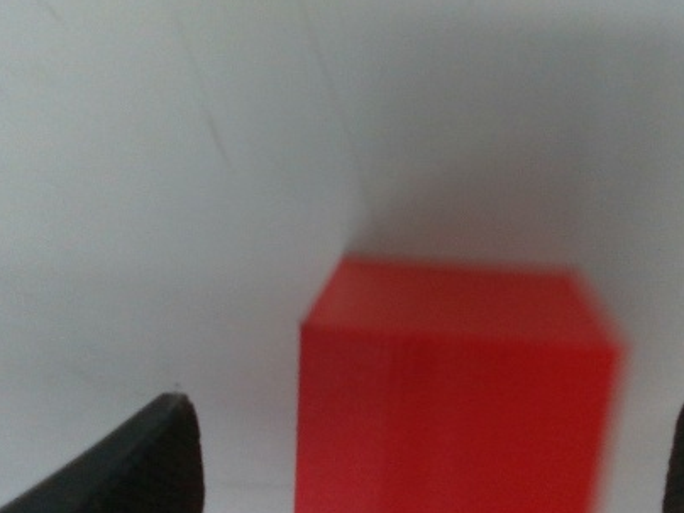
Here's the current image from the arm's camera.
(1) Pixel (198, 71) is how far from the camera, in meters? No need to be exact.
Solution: It's 0.16 meters away.
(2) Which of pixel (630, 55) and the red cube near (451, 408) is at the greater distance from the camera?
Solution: Pixel (630, 55) sits farther back.
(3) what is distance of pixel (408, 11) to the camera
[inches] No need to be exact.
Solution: I'd say 6 inches.
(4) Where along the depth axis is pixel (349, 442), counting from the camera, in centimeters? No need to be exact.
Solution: It's about 14 centimeters away.
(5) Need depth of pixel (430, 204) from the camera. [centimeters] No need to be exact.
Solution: Its depth is about 17 centimeters.
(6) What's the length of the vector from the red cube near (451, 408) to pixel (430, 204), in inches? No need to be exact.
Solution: Looks like 2 inches.
